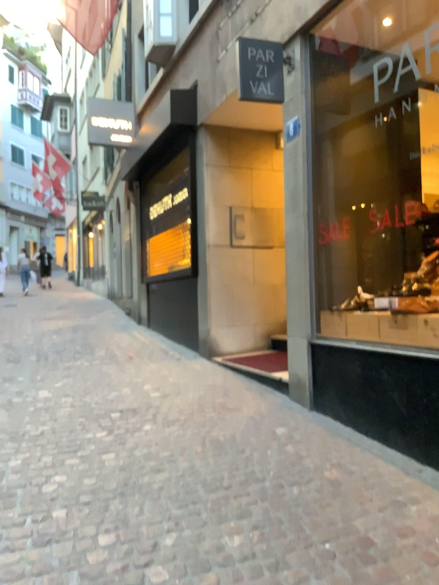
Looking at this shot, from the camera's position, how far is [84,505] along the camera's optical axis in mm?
2484

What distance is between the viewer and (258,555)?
207 centimetres

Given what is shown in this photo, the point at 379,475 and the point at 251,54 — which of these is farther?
the point at 251,54

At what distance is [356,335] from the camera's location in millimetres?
3541

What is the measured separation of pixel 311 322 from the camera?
4047 millimetres

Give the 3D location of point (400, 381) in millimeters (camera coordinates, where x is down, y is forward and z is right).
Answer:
(597, 3076, 1135)

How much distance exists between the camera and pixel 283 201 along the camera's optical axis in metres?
4.16

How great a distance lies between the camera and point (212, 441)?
332cm

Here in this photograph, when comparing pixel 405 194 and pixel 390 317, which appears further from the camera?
pixel 405 194

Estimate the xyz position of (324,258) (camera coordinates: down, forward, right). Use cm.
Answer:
(-23, 405, 87)

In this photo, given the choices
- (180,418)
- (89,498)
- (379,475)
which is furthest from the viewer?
(180,418)

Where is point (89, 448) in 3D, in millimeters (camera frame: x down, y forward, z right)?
(1066, 3240, -852)

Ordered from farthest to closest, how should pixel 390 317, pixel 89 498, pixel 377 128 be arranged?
pixel 377 128 > pixel 390 317 > pixel 89 498

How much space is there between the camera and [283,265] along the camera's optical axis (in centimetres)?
430

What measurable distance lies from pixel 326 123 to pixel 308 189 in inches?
24.2

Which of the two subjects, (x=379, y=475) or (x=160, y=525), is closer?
(x=160, y=525)

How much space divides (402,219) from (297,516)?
2957 mm

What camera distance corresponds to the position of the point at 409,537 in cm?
219

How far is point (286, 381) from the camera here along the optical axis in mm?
4418

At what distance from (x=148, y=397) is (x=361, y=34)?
11.8 ft

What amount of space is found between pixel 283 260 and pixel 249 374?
1330 millimetres

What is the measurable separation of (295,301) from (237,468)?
168cm

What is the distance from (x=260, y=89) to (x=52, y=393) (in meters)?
3.17
